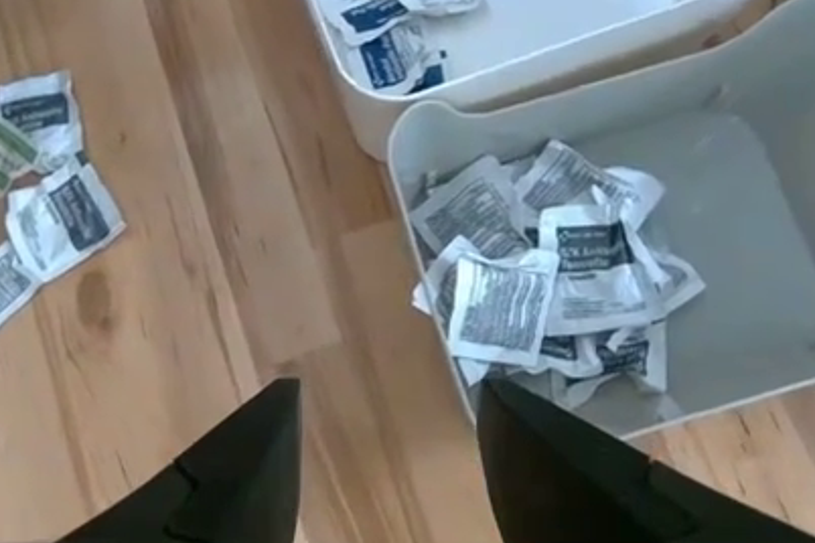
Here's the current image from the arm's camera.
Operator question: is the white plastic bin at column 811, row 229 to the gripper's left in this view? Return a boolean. false
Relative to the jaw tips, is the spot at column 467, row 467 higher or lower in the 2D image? lower
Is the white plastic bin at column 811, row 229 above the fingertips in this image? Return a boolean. true
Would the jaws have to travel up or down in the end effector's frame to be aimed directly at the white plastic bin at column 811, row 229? down
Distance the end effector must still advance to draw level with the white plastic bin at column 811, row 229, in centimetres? 19.2 centimeters
